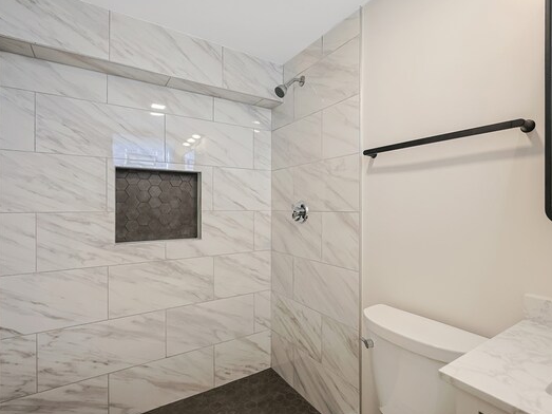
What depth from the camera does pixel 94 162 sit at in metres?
1.76

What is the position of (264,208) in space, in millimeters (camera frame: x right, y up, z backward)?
(-84, -12, -2315)

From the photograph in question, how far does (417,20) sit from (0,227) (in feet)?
7.33

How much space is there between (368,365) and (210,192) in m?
1.45

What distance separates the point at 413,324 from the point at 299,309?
980mm

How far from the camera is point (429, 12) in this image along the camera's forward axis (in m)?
1.22

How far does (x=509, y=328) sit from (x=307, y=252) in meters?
1.16

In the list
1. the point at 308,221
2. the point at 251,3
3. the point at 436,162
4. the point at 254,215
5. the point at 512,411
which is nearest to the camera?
the point at 512,411

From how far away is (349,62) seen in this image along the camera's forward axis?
1.62m

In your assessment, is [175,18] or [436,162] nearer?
[436,162]

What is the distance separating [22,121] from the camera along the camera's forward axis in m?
1.61

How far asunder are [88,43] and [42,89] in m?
0.35

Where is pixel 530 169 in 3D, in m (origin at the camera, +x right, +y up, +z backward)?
(0.83, 0.12, -0.91)

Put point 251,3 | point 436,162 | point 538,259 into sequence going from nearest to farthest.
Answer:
point 538,259
point 436,162
point 251,3

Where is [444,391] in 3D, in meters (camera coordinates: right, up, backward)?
(0.55, -0.60, -0.94)

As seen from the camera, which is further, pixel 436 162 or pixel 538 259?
pixel 436 162

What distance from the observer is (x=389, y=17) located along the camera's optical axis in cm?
140

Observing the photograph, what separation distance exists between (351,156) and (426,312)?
0.85 metres

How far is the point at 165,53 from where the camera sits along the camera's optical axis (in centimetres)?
180

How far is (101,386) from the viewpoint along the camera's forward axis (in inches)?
69.8

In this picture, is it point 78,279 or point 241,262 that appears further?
point 241,262

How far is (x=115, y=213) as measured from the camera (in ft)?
6.11

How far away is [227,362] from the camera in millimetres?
2153
